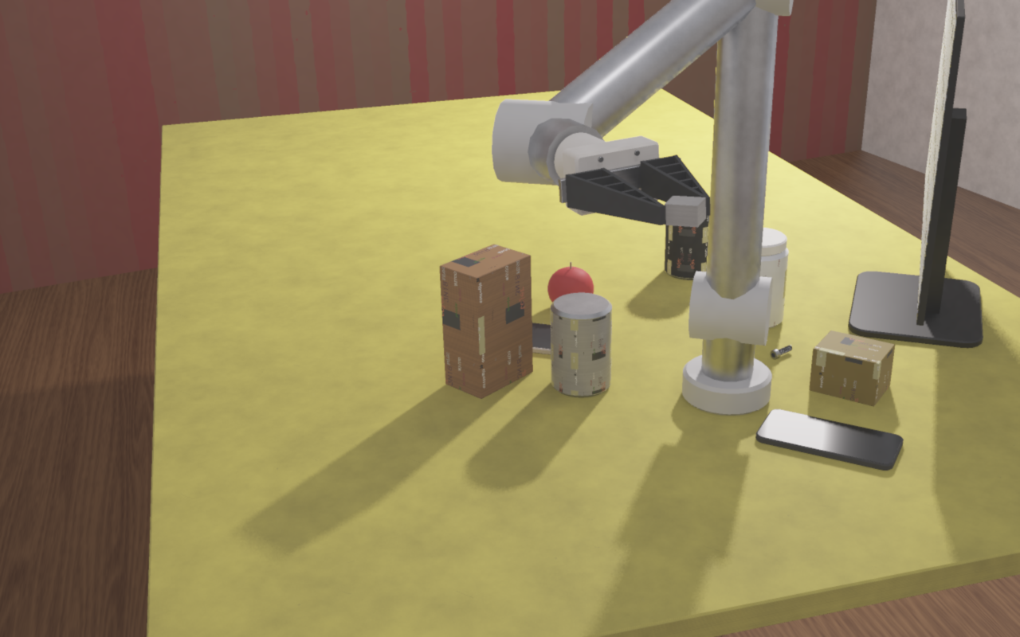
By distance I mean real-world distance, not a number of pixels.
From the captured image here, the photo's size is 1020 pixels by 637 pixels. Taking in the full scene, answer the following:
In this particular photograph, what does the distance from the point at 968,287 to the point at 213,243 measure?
3.879 feet

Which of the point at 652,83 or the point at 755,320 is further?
the point at 755,320

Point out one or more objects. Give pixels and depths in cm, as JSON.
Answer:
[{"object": "phone", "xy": [830, 439], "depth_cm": 128.2}, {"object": "box", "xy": [852, 368], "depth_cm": 136.2}]

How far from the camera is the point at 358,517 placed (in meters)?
1.182

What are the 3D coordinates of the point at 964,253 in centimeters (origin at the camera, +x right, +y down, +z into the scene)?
(167.0, -23.9, 425.7)

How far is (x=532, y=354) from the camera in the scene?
57.39 inches

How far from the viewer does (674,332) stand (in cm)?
156.5

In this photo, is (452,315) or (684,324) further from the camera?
(684,324)

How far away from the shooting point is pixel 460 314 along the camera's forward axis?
137.9cm

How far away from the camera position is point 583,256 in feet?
5.998

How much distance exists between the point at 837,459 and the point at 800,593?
0.800ft

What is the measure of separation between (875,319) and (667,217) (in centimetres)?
77.9

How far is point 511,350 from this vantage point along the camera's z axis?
1423 millimetres

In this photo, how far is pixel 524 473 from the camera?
1250mm

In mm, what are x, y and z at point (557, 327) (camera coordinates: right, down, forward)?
(56, 11, 1376)

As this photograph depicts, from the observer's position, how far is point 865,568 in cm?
108.3

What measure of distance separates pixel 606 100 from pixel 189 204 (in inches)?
47.84

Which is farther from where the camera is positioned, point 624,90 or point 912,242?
point 912,242
